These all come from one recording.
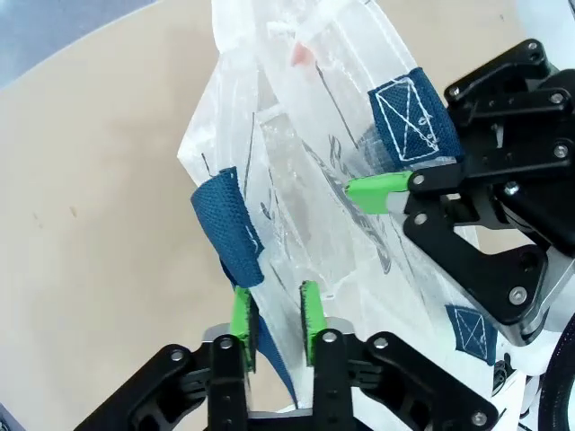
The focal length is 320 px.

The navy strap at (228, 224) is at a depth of 12.0 cm.
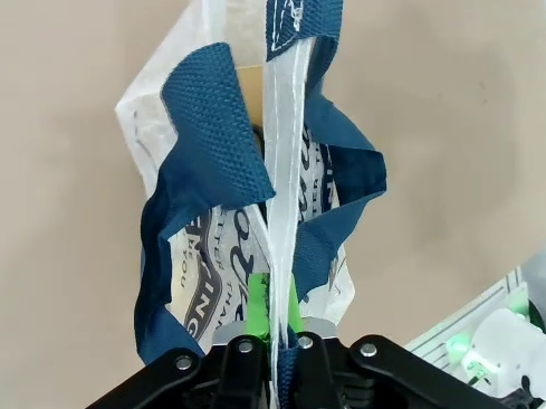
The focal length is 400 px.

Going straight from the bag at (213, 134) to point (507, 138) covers 54.3 cm.
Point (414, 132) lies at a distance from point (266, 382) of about 43.0 cm.
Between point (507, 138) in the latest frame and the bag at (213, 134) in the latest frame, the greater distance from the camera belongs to point (507, 138) in the latest frame.
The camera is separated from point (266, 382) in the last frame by 9.9 cm.
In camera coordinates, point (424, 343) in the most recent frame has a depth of 64.9 cm.
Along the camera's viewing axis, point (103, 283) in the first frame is 35.4 cm out.
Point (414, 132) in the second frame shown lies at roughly 46.8 cm from the camera.
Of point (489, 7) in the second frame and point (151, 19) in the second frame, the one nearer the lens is point (151, 19) in the second frame.
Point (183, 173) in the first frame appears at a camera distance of 35.5 cm.
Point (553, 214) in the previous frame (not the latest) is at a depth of 8.1 cm.
